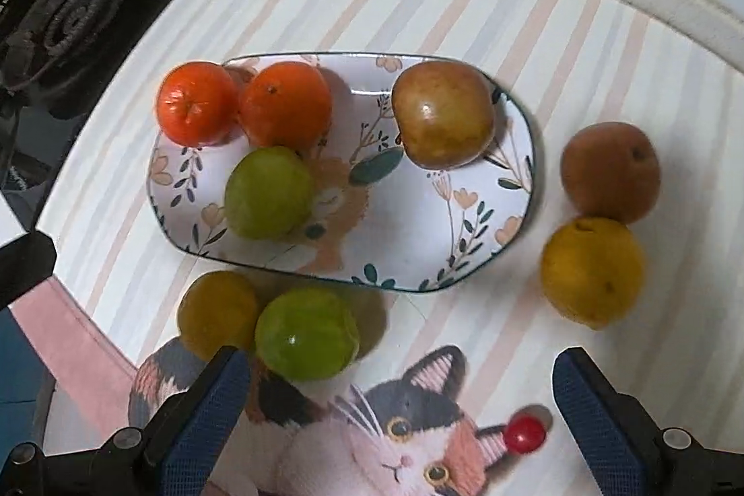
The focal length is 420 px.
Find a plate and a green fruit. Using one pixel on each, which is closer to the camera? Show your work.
Plate: pixel (396, 225), depth ≈ 26.2 cm
Green fruit: pixel (269, 186), depth ≈ 22.9 cm
Comparison: 22.9 < 26.2
Answer: green fruit
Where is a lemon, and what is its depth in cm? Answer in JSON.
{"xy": [591, 262], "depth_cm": 19.4}
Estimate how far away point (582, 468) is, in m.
0.222
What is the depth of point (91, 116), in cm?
33.7
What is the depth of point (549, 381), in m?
0.238
